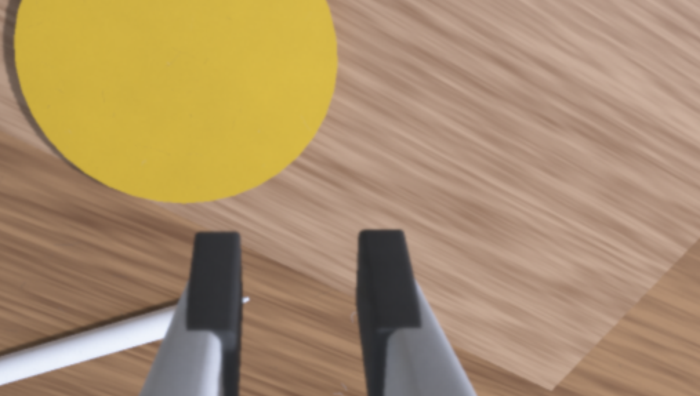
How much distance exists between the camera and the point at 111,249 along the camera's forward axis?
0.28m

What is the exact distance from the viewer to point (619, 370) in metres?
0.32

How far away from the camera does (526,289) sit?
29.9cm

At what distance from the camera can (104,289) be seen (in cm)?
28.6

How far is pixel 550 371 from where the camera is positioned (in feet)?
1.04

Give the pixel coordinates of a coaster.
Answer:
[176, 50]

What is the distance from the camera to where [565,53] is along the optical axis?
25.8 cm

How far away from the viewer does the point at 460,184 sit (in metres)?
0.28

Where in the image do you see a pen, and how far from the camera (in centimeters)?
(37,359), 28.8 centimeters

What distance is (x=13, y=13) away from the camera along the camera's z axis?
0.780 feet
